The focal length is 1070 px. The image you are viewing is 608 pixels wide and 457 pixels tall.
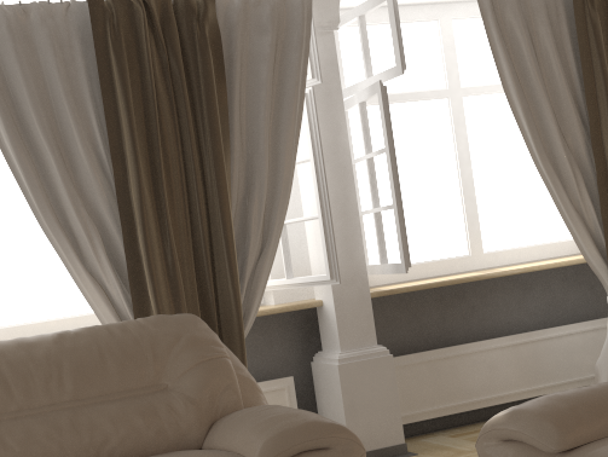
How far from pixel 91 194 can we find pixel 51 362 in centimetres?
103

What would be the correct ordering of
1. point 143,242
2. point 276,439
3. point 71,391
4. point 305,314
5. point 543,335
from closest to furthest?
1. point 276,439
2. point 71,391
3. point 143,242
4. point 305,314
5. point 543,335

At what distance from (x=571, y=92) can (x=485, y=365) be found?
1483 millimetres

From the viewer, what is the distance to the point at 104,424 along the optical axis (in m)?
3.43

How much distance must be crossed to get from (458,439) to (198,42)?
2.40 m

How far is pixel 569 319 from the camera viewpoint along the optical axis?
6.16 metres

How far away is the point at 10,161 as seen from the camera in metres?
4.23

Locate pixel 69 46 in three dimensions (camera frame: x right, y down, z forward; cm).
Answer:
(-96, -74, 436)

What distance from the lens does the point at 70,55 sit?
172 inches

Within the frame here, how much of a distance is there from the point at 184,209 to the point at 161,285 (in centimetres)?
36

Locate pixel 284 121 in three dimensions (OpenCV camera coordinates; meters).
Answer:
(-0.09, -0.46, 4.72)

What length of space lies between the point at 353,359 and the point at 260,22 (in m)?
1.63

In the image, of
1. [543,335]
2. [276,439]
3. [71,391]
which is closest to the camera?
[276,439]

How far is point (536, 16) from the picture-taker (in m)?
5.33

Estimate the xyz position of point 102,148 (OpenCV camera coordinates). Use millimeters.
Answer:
(-828, -330, 4367)

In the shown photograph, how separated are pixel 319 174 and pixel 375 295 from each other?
2.51 feet

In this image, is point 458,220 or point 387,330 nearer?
point 387,330

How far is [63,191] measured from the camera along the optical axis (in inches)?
168

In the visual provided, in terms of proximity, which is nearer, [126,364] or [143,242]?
[126,364]

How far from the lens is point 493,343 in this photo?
5.81 metres

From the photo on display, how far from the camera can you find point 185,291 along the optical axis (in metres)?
4.42

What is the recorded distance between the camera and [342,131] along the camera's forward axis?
5.25 metres

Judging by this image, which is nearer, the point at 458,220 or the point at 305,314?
the point at 305,314
